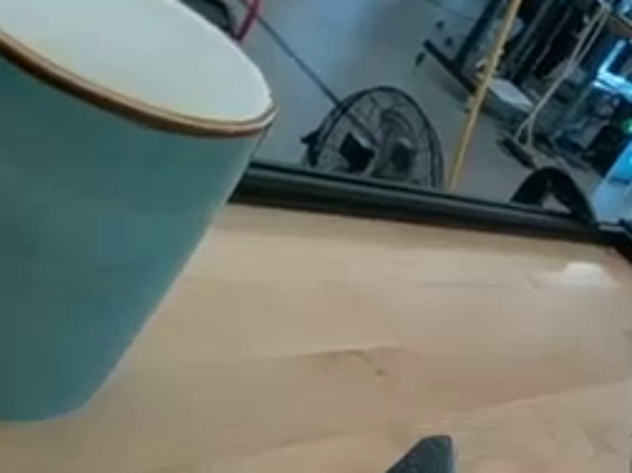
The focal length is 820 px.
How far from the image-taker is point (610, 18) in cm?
392.4

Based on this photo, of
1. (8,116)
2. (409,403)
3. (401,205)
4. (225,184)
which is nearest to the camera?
(8,116)

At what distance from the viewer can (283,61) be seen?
3467mm

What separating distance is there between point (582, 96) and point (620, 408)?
3.83m

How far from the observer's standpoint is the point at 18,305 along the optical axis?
0.24 m

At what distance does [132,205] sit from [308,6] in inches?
160.98

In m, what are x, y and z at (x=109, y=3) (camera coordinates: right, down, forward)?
(-0.057, -0.066, 0.256)

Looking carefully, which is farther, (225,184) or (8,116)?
(225,184)

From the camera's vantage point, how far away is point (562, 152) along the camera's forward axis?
4029mm

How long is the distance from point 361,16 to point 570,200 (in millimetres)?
3884

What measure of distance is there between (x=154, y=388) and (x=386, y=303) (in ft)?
0.57

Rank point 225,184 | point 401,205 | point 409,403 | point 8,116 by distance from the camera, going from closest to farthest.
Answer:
point 8,116, point 225,184, point 409,403, point 401,205

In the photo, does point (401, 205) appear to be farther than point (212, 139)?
Yes

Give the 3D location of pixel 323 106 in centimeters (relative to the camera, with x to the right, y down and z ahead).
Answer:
(4.7, -49.5, 325.8)

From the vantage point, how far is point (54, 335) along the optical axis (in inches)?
9.96

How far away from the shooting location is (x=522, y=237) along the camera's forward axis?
66.6 cm

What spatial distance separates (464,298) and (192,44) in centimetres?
29.7

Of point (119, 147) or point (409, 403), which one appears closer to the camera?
point (119, 147)

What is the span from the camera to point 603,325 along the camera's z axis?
1.939 feet

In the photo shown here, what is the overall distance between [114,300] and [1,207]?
0.04 metres

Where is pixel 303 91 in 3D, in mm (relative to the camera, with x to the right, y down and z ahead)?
(-29, -552, 3278)

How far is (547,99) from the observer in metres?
3.90

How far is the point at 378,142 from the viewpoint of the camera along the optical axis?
187.1 cm
